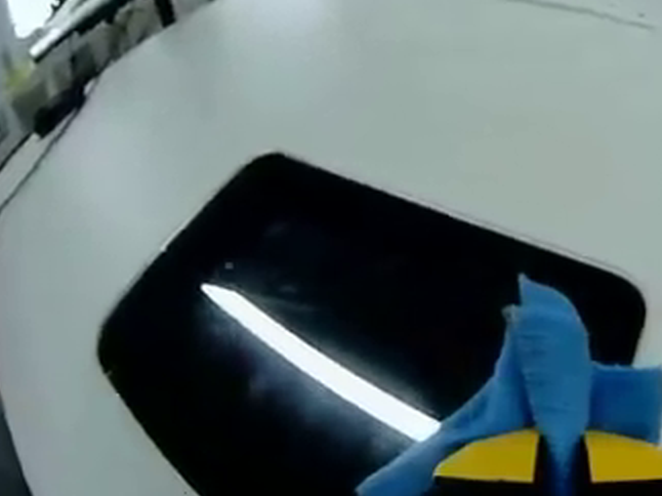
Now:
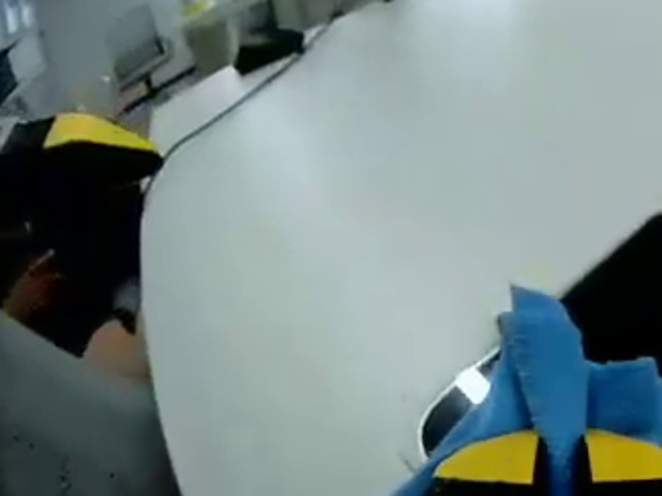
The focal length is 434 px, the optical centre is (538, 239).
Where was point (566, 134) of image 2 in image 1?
[226, 117]
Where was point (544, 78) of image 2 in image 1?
[231, 76]
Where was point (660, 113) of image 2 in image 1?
[307, 77]
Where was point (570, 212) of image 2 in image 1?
[205, 177]
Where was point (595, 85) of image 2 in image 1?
[267, 69]
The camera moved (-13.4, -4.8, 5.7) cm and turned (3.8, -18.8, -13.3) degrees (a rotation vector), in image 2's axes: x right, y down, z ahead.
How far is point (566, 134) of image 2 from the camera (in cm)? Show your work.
Match in image 1: (226, 117)
Lens distortion: too large to triangulate
Estimated depth ≈ 26.7 cm
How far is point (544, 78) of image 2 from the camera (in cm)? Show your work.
Match in image 1: (231, 76)
Lens distortion: too large to triangulate
Estimated depth ≈ 32.7 cm
